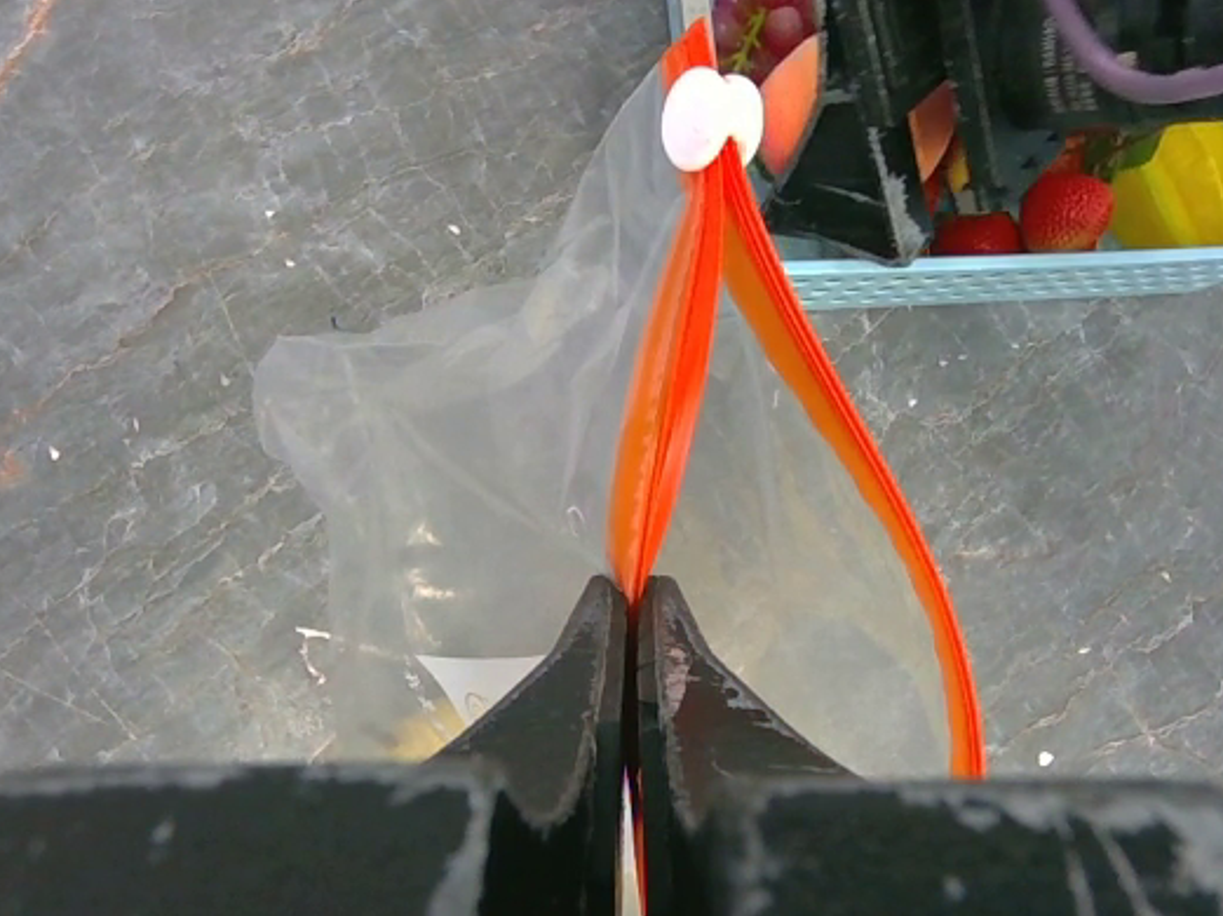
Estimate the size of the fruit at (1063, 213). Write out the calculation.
Physical size ≈ 3.8 cm
Endpoints: (1022, 213), (1113, 213)
Size in the image = 1113 - 1022 = 91 px
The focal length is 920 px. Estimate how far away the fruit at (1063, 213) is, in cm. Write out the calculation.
Depth = focal length * physical size / size in the image = 920 * 3.8 / 91 = 38.4 cm
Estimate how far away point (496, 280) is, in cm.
41.3
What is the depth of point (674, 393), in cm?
13.9
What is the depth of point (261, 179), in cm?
40.1
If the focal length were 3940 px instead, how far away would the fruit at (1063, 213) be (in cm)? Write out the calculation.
Depth = focal length * physical size / size in the image = 3940 * 3.8 / 91 = 164.5 cm
